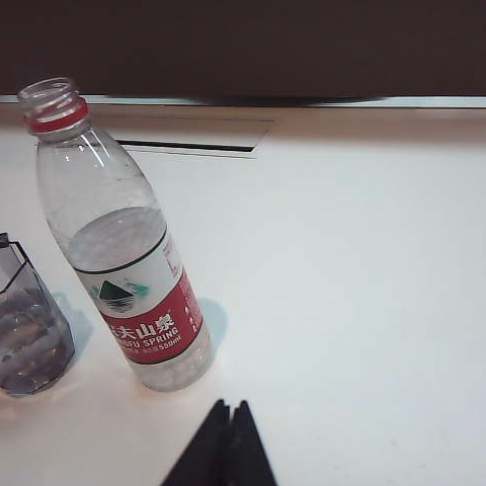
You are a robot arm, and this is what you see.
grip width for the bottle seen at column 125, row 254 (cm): 6
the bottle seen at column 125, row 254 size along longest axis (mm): 225
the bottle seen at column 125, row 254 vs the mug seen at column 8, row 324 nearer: bottle
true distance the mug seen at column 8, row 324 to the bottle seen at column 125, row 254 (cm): 13
